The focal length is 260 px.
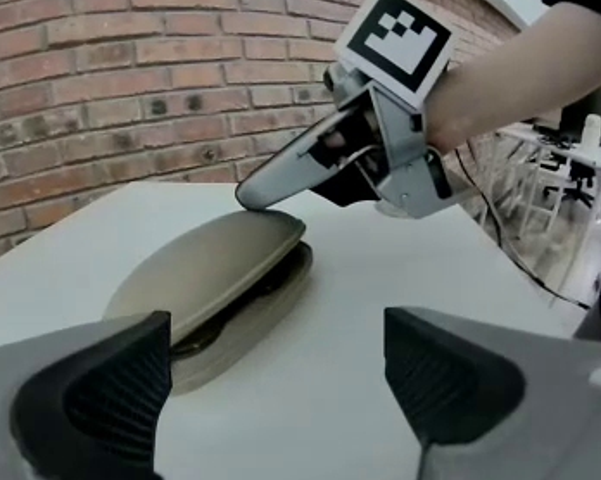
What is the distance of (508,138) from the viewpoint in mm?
1293

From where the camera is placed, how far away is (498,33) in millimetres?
1103

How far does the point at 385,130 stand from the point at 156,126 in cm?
50.2

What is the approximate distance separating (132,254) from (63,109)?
1.249 feet

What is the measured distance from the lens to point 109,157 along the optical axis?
0.44 m

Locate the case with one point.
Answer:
[211, 273]

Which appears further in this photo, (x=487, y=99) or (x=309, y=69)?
(x=309, y=69)

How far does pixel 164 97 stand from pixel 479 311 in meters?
0.60

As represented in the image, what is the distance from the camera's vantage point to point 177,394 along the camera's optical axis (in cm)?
13.8

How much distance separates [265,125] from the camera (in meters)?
0.59

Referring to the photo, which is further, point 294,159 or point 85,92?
point 85,92

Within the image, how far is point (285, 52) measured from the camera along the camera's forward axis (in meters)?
0.54

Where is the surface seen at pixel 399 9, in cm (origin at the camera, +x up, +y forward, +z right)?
(13.3, 11.3, 6.3)

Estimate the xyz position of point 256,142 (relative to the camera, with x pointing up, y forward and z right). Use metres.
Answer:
(0.238, 0.601, -0.108)

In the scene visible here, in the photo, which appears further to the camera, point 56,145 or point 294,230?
point 56,145

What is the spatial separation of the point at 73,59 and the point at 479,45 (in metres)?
1.73

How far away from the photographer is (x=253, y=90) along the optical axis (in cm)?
53.7

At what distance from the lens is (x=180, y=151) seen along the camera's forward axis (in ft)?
1.68
